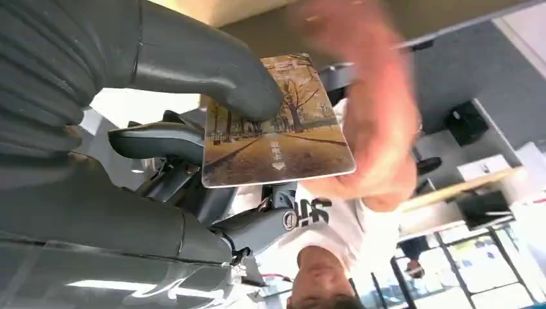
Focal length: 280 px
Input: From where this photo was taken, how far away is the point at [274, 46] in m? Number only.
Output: 0.343
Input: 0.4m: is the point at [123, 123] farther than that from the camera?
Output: yes
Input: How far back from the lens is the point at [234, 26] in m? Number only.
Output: 0.449
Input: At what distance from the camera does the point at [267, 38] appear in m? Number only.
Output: 0.366
